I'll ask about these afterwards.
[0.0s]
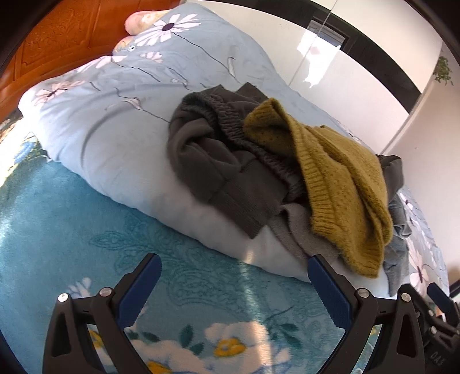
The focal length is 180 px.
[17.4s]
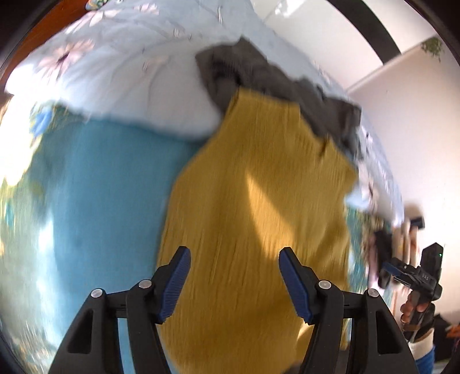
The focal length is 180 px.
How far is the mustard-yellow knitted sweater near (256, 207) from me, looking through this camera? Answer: 0.279 meters
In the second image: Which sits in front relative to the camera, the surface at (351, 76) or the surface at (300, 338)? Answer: the surface at (300, 338)
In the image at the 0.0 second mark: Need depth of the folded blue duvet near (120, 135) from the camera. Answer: 0.172 meters
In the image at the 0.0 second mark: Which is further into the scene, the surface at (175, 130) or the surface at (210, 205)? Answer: the surface at (175, 130)
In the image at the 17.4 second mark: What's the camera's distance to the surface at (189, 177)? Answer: 0.236 meters
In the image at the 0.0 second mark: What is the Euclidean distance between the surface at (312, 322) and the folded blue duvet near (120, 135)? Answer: 0.322 meters
